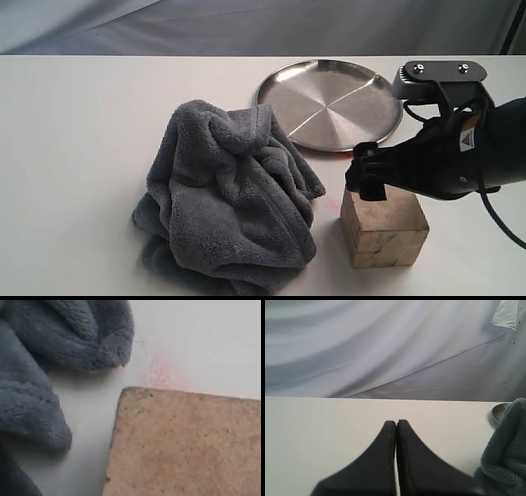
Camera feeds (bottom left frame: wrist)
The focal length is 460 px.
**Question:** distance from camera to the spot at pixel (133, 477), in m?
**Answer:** ~0.162 meters

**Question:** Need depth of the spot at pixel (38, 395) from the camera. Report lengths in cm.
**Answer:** ~21.8 centimeters

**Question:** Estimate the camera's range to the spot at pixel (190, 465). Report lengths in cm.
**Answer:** ~15.7 centimeters

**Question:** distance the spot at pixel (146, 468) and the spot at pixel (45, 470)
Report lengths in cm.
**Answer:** ~11.4 centimeters

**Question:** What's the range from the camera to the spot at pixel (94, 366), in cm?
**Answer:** ~23.6 centimeters

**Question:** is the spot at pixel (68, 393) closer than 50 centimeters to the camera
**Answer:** Yes

